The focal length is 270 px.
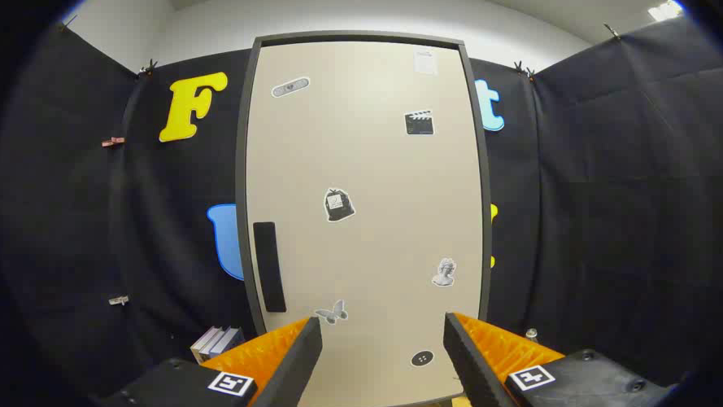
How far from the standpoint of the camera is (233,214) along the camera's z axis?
2.717ft

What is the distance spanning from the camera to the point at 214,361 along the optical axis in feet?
0.286

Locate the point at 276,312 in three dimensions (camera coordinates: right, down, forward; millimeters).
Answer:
(-137, 196, 373)

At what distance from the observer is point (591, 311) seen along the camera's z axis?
2.093 ft

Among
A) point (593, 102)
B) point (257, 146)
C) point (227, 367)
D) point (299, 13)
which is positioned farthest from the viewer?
point (299, 13)

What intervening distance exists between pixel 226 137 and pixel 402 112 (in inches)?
28.64

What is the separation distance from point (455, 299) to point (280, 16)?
4.704 ft

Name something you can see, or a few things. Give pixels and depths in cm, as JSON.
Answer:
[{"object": "shoe cabinet", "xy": [366, 220], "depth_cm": 37.9}]

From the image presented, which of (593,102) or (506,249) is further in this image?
(506,249)

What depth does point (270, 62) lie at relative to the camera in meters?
0.369

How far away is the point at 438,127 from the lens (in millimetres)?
386

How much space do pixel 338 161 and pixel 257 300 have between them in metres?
0.279

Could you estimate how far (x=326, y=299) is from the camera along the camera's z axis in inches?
14.72

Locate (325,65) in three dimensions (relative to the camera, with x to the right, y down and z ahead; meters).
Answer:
(-0.061, -0.254, 0.374)

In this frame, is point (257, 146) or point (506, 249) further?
point (506, 249)

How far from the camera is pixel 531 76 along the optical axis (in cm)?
95.6

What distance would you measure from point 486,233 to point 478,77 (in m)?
0.981

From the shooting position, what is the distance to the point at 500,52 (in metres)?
1.017
